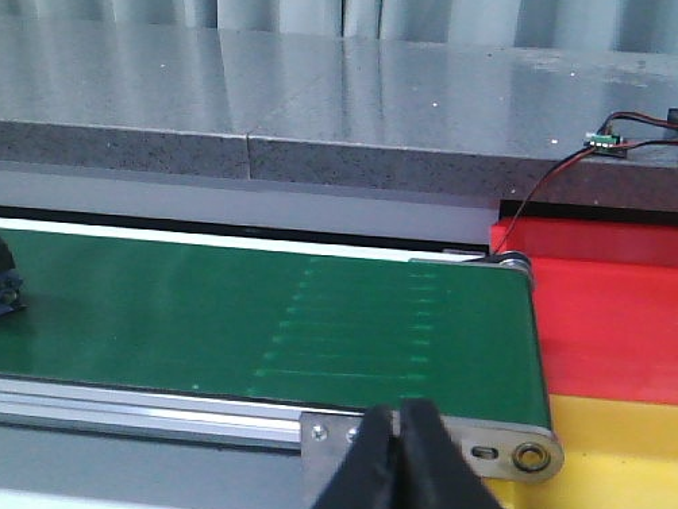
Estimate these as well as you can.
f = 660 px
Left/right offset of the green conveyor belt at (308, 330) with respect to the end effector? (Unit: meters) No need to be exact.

0.05 m left.

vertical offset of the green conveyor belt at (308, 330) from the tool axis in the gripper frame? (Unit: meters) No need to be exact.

0.08 m down.

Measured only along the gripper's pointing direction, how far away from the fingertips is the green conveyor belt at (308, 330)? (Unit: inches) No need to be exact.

9 in.

